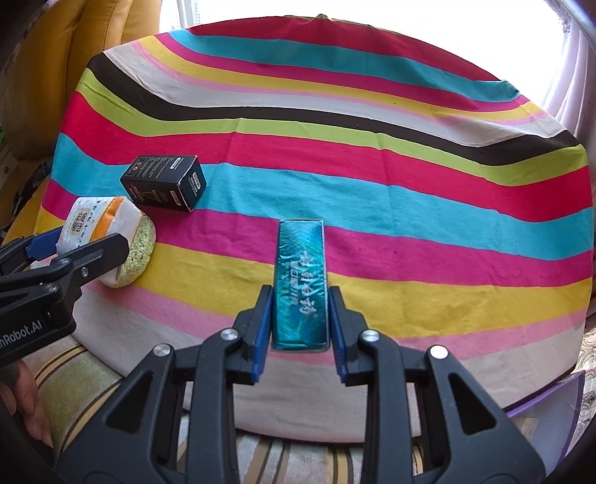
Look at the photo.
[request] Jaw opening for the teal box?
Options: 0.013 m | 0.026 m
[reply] 0.026 m
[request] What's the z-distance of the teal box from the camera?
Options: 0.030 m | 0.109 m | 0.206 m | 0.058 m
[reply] 0.109 m
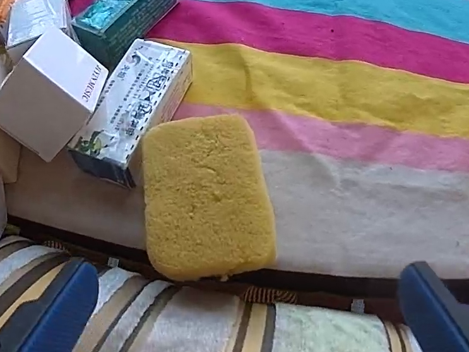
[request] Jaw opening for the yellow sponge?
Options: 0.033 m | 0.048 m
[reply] 0.048 m
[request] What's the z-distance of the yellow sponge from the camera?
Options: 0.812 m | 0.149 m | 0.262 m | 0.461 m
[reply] 0.149 m
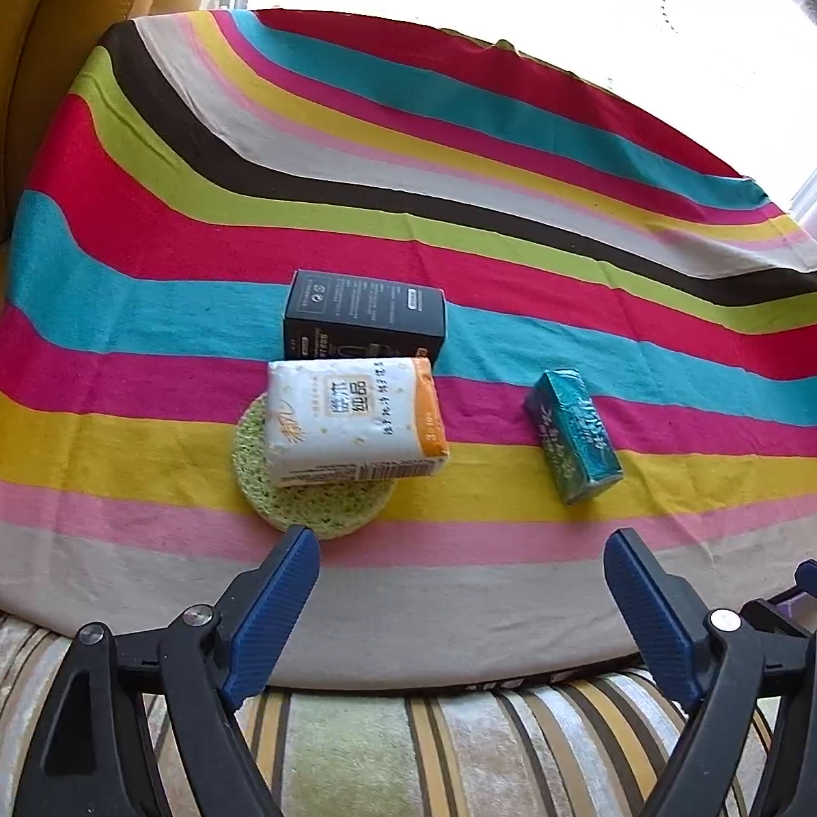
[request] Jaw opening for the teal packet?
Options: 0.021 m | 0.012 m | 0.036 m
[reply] 0.036 m
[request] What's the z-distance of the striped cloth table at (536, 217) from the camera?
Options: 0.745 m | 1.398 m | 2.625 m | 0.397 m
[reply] 0.397 m
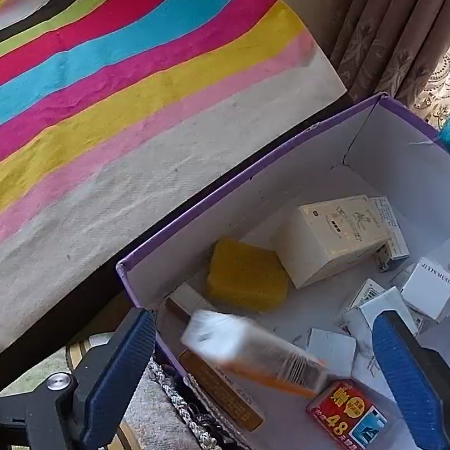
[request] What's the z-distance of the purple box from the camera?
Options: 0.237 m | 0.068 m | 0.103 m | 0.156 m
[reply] 0.237 m
